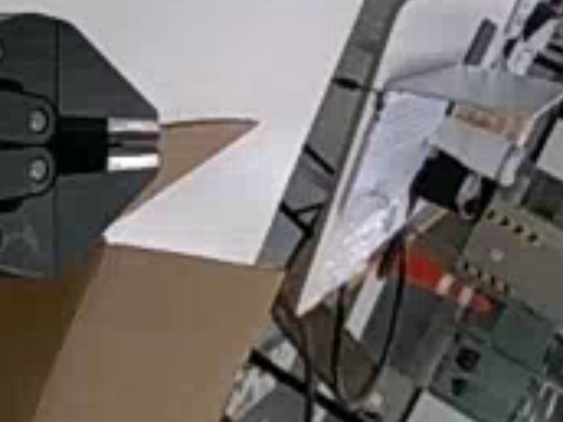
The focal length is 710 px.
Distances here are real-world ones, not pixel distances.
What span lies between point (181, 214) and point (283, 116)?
116mm

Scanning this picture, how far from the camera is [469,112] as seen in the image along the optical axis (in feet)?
4.796

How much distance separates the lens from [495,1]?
1.369 metres

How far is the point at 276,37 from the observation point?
0.522 meters

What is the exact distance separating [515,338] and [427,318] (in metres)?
2.463

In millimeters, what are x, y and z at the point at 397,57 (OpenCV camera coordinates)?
(177, -236, 1066)

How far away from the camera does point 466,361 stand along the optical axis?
10.012m

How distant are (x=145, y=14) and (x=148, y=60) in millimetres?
31

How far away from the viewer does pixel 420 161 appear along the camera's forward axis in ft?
4.826

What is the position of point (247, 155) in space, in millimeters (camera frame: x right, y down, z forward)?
(-25, -45, 577)

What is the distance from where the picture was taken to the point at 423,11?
3.496ft

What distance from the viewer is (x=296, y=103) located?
59.8 centimetres

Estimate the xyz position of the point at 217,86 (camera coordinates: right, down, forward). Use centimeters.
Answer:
(-4.1, -8.6, 50.0)

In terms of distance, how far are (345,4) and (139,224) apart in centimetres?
23.5

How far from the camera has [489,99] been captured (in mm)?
1057

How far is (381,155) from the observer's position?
120.2 cm
